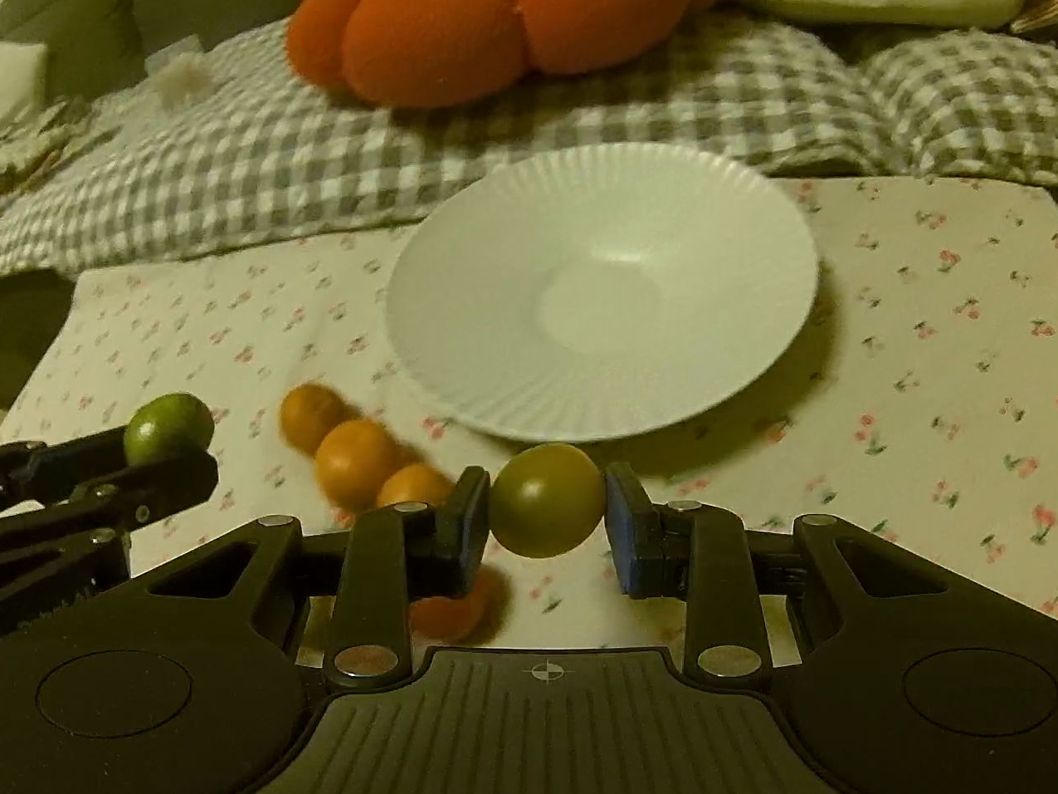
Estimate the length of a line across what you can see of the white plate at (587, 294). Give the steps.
Physical span: about 20.6 cm
Opposite edges: (387, 323), (816, 261)
Span in pixels = sqrt((816 - 387)^2 + (323 - 261)^2) = 433 px
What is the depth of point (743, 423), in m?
0.259
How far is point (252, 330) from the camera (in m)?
0.376
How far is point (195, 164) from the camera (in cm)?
45.6
